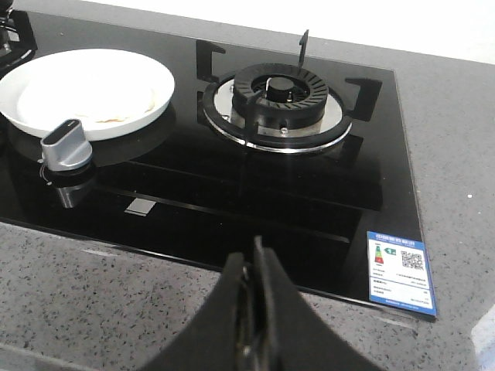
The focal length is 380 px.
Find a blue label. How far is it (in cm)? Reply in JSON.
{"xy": [401, 273], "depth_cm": 28.9}
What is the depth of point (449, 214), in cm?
35.4
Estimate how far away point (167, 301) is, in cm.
26.3
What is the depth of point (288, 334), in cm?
7.1
